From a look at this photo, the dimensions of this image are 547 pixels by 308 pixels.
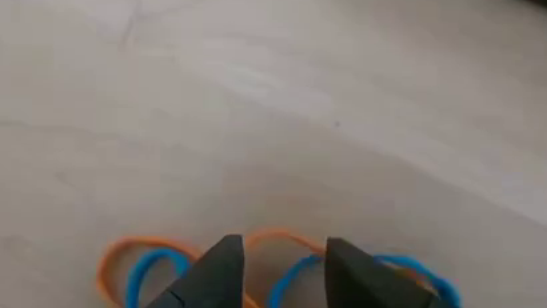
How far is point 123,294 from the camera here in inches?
5.02

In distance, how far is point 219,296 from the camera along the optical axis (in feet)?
0.230

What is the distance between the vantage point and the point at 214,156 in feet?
0.434

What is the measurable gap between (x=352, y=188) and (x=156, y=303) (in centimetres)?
7.9

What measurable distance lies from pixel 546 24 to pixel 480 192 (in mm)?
55

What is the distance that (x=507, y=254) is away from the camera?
13.0 cm

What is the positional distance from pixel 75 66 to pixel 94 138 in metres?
0.024

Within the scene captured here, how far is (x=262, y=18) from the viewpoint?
0.449ft

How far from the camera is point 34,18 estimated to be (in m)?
0.136

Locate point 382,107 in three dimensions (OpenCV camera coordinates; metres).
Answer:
(0.033, -0.014, 0.135)

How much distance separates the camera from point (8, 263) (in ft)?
0.420

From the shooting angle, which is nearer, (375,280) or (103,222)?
(375,280)

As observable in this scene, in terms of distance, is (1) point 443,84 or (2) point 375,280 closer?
(2) point 375,280

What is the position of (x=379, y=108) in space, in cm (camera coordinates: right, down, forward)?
(3.2, -1.4, 13.4)

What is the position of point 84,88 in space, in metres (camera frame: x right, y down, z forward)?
(-0.060, -0.021, 0.134)

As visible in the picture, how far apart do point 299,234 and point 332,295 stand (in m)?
0.035

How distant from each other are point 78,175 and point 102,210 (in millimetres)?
13

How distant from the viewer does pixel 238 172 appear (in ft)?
0.433

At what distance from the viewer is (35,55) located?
0.135m

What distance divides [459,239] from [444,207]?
10 millimetres

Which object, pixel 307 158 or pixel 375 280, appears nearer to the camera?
pixel 375 280
